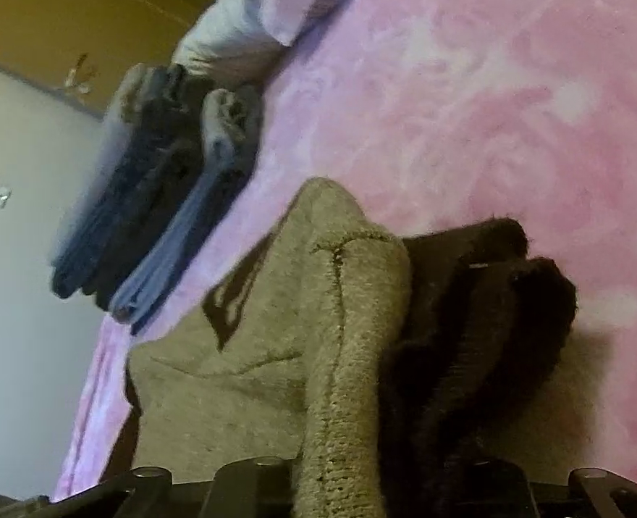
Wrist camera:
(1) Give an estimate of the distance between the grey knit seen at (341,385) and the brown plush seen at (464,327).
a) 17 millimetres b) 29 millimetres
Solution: b) 29 millimetres
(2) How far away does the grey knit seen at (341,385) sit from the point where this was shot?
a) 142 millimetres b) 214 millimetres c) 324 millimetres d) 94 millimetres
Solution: d) 94 millimetres
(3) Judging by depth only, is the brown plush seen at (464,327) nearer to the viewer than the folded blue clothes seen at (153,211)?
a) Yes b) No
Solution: a) Yes
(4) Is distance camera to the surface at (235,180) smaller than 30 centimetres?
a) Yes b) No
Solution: b) No
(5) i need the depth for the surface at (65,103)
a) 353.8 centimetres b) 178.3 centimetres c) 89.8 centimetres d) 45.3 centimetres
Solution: b) 178.3 centimetres
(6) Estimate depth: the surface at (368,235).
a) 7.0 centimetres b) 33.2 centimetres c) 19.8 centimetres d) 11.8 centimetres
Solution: d) 11.8 centimetres
